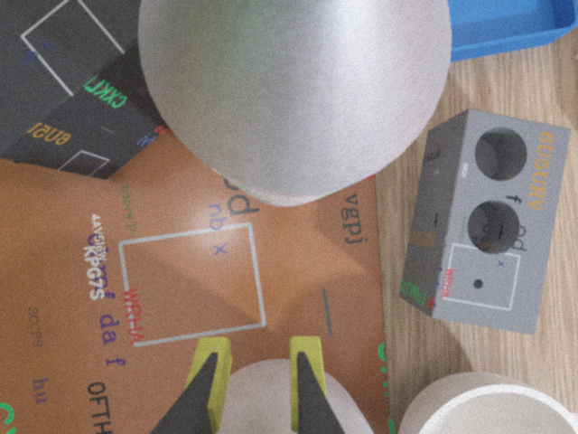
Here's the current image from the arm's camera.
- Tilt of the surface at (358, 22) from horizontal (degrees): 55°
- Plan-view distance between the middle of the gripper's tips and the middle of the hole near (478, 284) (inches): 3.8 inches
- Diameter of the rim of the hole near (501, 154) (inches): 0.9 inches
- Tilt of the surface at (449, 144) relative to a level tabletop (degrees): 90°
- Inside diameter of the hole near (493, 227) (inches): 0.9 inches
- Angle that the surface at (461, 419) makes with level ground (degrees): 0°
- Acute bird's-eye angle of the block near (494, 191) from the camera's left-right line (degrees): 80°
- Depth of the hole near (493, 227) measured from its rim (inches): 0.8 inches
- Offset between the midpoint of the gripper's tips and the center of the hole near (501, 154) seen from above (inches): 5.1 inches
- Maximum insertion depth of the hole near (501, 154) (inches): 0.8 inches
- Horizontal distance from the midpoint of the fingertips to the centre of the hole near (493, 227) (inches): 4.3 inches
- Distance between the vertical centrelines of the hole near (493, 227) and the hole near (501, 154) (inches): 1.3 inches
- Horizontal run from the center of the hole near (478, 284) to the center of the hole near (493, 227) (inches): 1.0 inches
